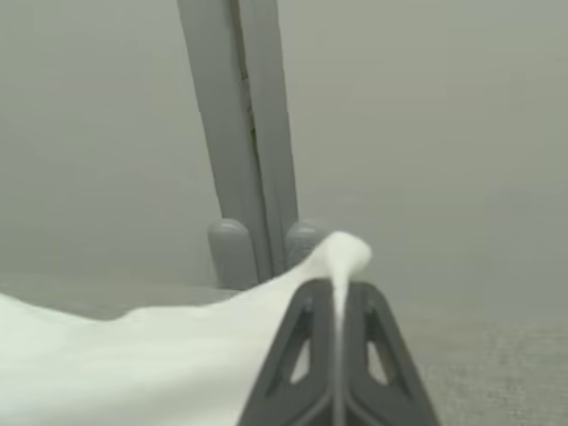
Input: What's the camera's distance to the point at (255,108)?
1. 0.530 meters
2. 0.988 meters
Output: 1.
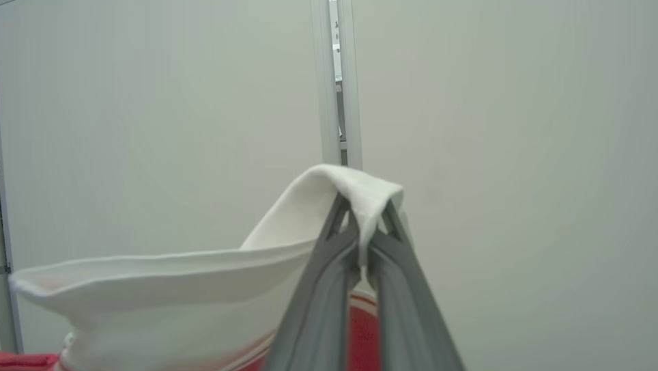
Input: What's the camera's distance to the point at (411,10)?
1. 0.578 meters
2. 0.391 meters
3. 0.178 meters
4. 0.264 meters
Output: 1.
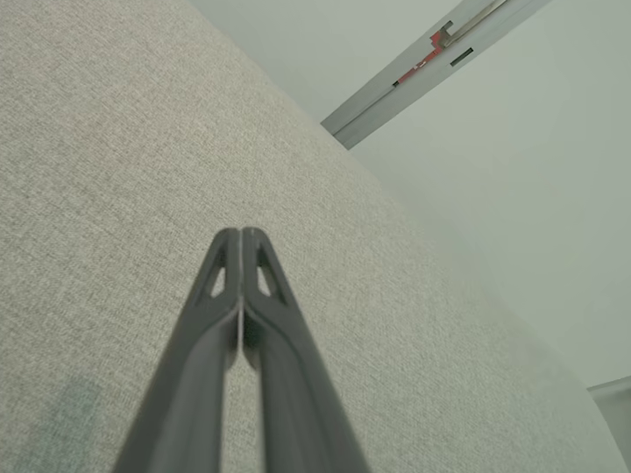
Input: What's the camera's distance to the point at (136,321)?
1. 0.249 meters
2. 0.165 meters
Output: 2.
